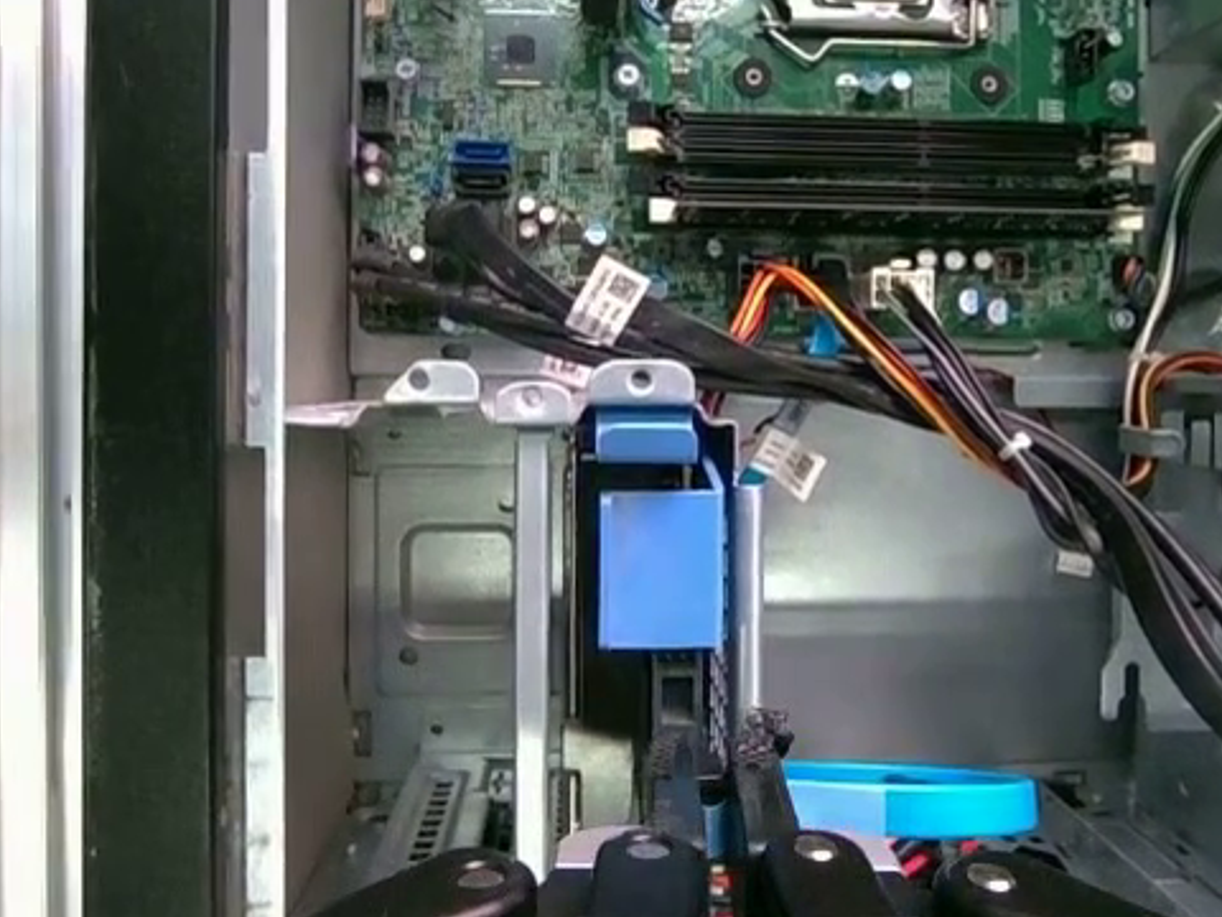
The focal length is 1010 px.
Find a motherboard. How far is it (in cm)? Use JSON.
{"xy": [711, 16], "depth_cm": 30.9}
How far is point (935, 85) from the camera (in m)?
0.313
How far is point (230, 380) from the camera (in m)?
0.149
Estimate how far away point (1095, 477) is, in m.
0.254
